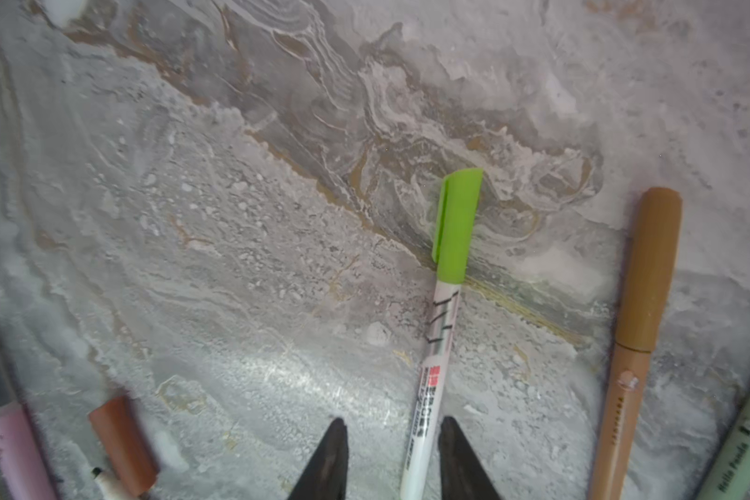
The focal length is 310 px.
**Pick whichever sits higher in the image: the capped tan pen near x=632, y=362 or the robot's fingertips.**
In the image, the capped tan pen near x=632, y=362 appears higher than the robot's fingertips.

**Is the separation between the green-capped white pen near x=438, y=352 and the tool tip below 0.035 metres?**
Nope

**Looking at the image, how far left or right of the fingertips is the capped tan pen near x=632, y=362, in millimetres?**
95 millimetres to the right, more or less.

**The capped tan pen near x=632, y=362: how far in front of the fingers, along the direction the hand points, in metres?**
Around 0.032 metres forward.

